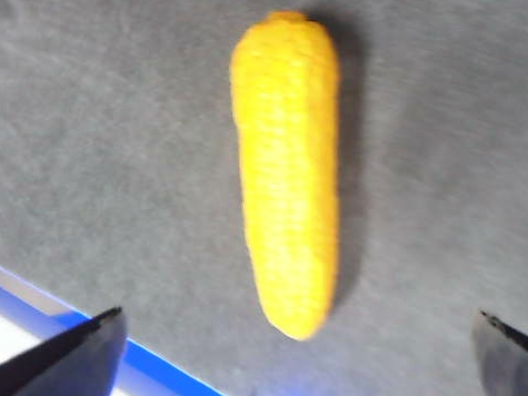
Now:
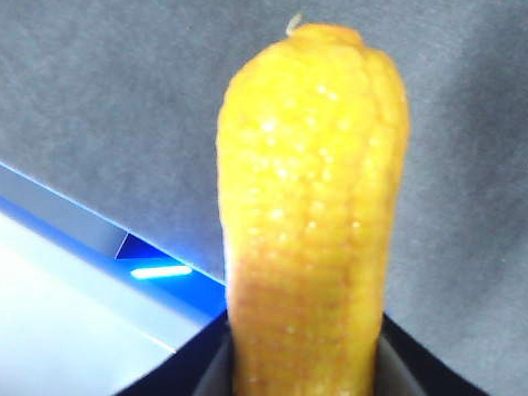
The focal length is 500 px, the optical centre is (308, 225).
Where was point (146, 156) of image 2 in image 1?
[144, 262]
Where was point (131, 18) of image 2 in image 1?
[120, 113]
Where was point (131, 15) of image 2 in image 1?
[119, 109]
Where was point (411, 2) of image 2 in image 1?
[431, 83]
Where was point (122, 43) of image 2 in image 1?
[112, 141]
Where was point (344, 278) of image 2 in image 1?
moved
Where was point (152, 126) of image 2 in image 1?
[149, 229]
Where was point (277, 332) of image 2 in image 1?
moved
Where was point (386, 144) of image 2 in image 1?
moved
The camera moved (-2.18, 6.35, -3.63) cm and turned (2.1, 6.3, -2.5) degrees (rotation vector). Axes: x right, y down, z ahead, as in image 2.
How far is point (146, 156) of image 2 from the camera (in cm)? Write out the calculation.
Match in image 1: (144, 262)
Lens distortion: small
With the camera's turn undone = (144, 262) rotated by (-2.1, -6.3, 2.5) degrees = (78, 274)
Shift in y = 274 - 156 = 118 px
Pixels from centre = 274 - 225 = 49 px
Depth = (focal length * move down - pixels from centre * move ahead) / shift = (500 * 6.35 - 49 * (-3.63)) / 118 = (3175 - (-177.87)) / 118 = 3352.87 / 118 = 28.4 cm
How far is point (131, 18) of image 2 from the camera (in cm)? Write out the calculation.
Match in image 1: (120, 113)
Lens distortion: small
With the camera's turn undone = (120, 113) rotated by (-2.1, -6.3, 2.5) degrees = (61, 118)
Shift in y = 118 - 18 = 100 px
Pixels from centre = 118 - 225 = -107 px
Depth = (focal length * move down - pixels from centre * move ahead) / shift = (500 * 6.35 - (-107) * (-3.63)) / 100 = (3175 - 388.41) / 100 = 2786.59 / 100 = 27.9 cm
